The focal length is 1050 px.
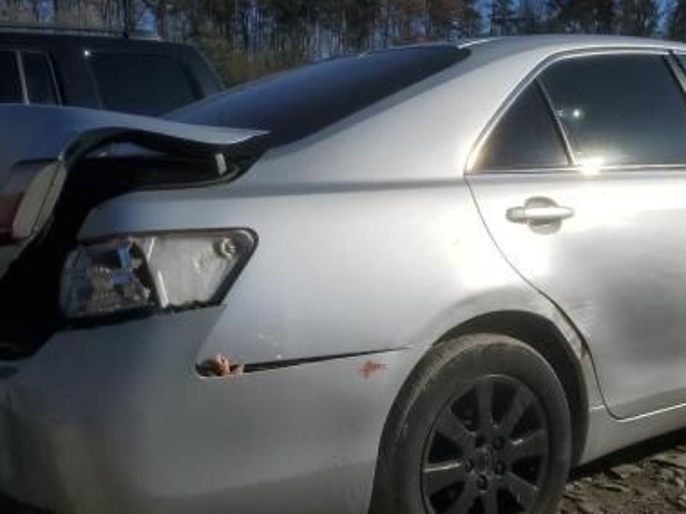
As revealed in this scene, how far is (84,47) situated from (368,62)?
10.3 feet

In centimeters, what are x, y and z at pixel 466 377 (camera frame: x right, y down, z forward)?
(32, 31, 268)

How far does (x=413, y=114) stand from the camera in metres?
2.86

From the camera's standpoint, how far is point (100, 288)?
233 cm

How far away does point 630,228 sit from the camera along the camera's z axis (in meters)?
3.11

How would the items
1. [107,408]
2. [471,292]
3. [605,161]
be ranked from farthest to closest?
[605,161] > [471,292] > [107,408]

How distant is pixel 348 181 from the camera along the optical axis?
8.65 feet

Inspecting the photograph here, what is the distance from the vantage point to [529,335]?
115 inches

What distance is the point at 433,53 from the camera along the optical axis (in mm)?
3312

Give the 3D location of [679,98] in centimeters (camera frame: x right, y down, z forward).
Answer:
(117, -55, 361)

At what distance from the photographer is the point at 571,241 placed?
294 centimetres

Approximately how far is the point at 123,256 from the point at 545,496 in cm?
137

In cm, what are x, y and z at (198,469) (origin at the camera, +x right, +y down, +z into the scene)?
(-32, 47, 232)

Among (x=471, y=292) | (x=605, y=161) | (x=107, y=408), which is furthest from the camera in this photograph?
(x=605, y=161)

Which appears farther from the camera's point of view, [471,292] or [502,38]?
[502,38]

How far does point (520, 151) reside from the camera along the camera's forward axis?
3017mm

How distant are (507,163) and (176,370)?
119cm

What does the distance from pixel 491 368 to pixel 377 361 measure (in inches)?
15.5

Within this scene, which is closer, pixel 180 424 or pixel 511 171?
pixel 180 424

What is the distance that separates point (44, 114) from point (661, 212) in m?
1.82

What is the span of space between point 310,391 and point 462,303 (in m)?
0.49

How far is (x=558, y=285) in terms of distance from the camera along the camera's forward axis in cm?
289

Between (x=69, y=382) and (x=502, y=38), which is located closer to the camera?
(x=69, y=382)
